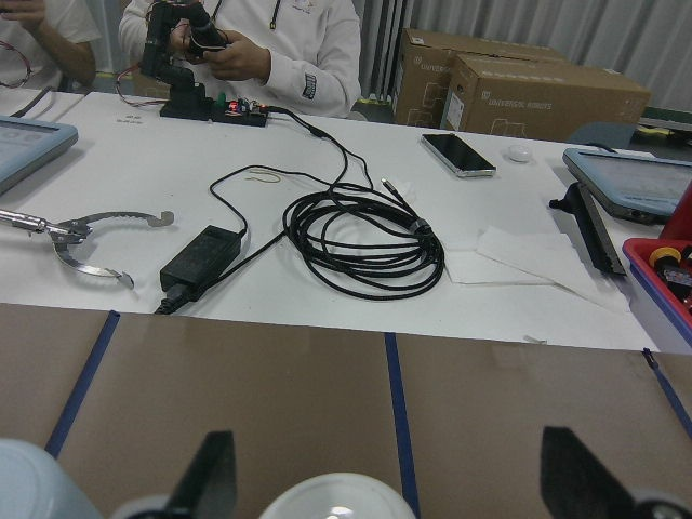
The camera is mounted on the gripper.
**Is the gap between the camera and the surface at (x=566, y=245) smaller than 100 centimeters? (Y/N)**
Y

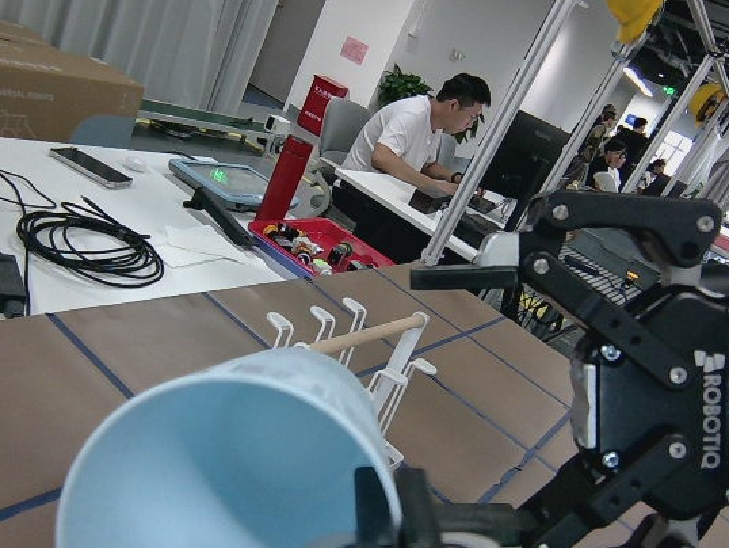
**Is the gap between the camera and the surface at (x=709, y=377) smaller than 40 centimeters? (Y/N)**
Y

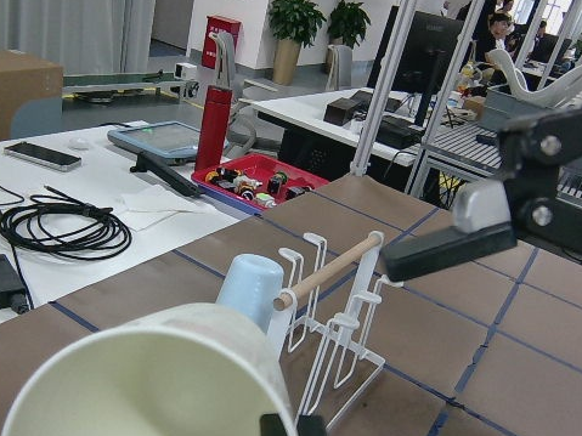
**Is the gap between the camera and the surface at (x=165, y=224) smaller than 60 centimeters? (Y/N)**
N

